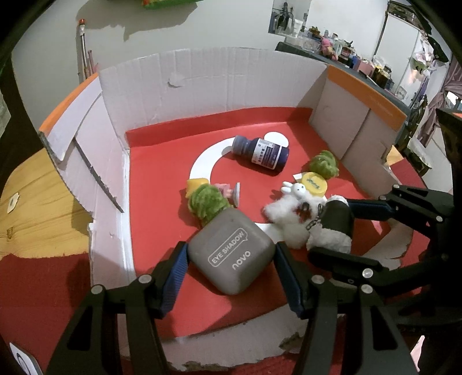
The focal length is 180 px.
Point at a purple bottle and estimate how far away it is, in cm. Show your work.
Location: (263, 153)
Opposite edges: (233, 141), (286, 161)
Size in pixels = √((286 − 233)² + (161 − 141)²) = 57 px
Real size ≈ 5.8 cm
Depth = focal length × real size / size in pixels = 180 × 5.8 / 57 = 18.3 cm
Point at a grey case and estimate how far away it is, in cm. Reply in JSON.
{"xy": [231, 250], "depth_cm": 10.5}
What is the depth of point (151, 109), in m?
0.157
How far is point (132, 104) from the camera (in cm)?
14.2
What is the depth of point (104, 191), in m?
0.117
